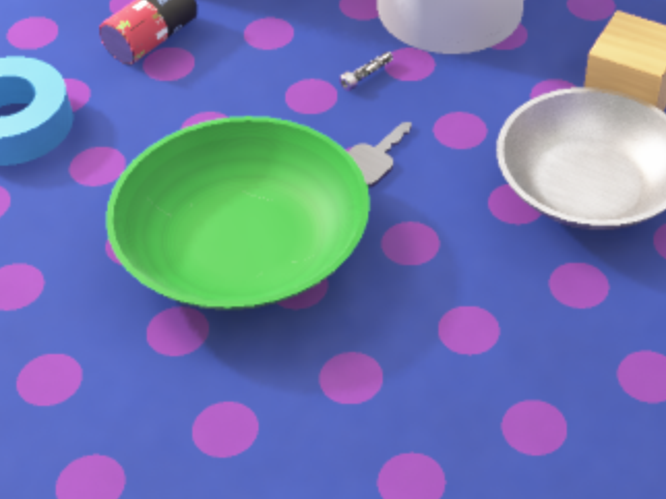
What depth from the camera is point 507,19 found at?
675mm

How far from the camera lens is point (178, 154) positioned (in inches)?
23.90

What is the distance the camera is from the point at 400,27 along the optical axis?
0.680 meters

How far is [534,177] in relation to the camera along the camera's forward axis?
0.604m

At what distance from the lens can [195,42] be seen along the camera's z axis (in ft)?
2.271

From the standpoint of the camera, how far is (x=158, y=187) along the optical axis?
600 millimetres
